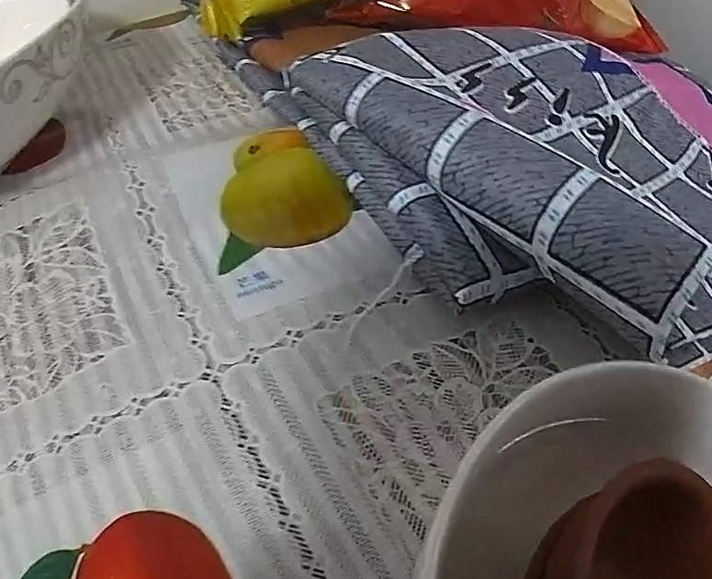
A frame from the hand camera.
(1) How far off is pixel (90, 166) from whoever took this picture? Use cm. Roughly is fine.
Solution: Around 24 centimeters.
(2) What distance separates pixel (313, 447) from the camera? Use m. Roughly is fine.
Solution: Around 0.16 meters.
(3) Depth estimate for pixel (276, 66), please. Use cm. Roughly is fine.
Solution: Around 28 centimeters.
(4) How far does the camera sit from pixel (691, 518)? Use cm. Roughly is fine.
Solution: Around 11 centimeters.
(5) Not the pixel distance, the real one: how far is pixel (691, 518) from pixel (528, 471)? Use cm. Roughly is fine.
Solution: Around 4 centimeters.
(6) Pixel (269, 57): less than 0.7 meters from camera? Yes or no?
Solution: Yes.
